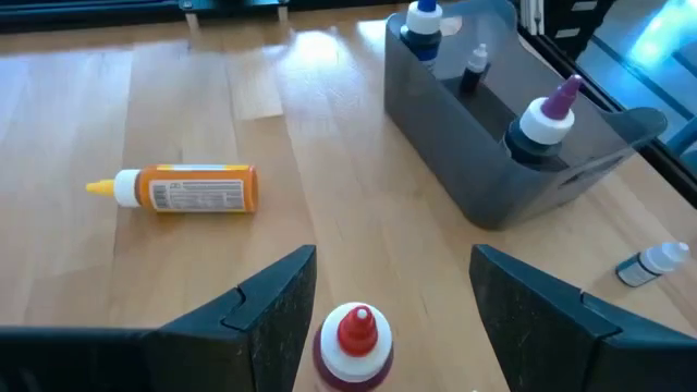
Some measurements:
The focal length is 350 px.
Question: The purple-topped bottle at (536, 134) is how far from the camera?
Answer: Approx. 22.4cm.

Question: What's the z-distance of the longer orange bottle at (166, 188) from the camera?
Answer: Approx. 24.7cm.

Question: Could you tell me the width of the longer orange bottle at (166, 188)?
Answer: Approx. 3.4cm.

